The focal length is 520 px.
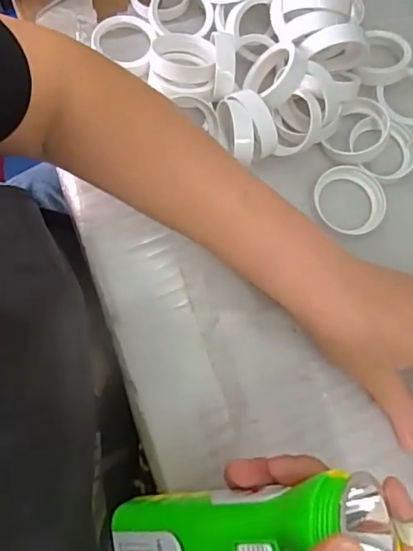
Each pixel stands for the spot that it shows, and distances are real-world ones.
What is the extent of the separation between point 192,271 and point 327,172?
123 mm

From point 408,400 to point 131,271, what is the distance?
7.71 inches

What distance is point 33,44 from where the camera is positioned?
0.26 m

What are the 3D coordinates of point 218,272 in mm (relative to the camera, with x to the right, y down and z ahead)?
(9, -5, 373)

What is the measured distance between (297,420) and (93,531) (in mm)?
143

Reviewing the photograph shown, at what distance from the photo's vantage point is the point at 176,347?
36.4cm

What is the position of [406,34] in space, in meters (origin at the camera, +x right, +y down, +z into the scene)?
(0.167, -0.200, 0.401)

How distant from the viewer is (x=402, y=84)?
1.308 feet

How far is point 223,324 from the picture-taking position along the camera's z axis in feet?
1.20

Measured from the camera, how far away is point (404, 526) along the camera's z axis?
0.26 meters

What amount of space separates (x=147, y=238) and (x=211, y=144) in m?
0.09

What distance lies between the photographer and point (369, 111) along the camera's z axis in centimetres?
38.4

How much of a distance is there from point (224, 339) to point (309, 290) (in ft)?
0.27

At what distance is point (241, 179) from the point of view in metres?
0.31

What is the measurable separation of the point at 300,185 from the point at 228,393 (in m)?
0.15

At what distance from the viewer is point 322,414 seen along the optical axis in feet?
1.19

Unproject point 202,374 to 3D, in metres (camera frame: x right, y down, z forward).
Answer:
(-0.003, 0.061, 0.362)

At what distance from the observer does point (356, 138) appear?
1.301 ft
